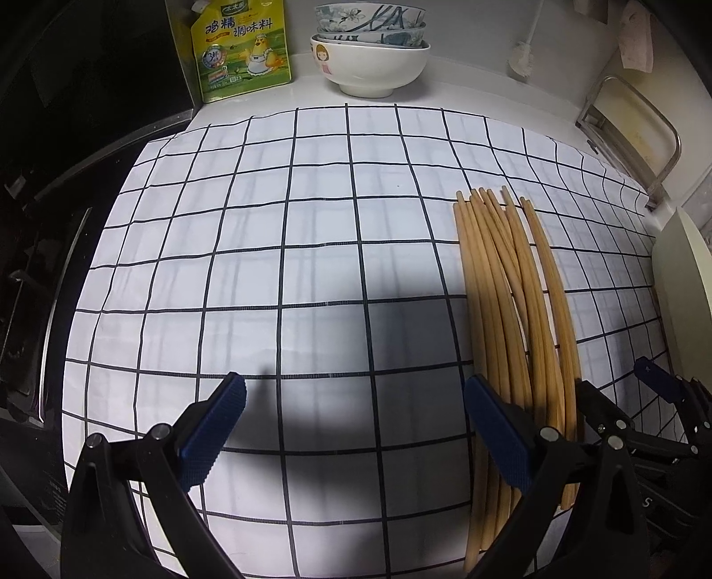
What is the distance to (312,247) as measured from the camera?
164mm

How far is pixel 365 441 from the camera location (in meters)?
0.120

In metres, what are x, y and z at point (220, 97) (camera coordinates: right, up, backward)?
(-0.185, 0.275, -0.262)

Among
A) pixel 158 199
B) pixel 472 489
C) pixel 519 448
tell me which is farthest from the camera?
pixel 158 199

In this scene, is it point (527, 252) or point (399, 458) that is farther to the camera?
point (527, 252)

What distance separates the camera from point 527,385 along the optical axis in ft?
0.424

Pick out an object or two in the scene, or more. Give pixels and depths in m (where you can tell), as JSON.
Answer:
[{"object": "cartoon chicken", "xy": [259, 57]}, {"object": "white counter", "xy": [307, 67], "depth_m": 0.278}]

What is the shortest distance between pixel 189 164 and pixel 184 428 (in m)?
0.228

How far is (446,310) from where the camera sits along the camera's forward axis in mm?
150

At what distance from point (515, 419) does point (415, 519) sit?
8.1cm

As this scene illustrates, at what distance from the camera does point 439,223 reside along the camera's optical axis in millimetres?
176

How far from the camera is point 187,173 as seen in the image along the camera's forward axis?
0.620 feet

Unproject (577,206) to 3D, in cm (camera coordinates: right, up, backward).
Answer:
(23.6, 9.8, -20.5)

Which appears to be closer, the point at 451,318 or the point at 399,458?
the point at 399,458

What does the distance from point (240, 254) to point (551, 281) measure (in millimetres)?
215

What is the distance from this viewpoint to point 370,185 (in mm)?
187

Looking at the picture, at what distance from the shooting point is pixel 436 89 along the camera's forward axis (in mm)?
290

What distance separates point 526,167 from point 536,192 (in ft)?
0.124
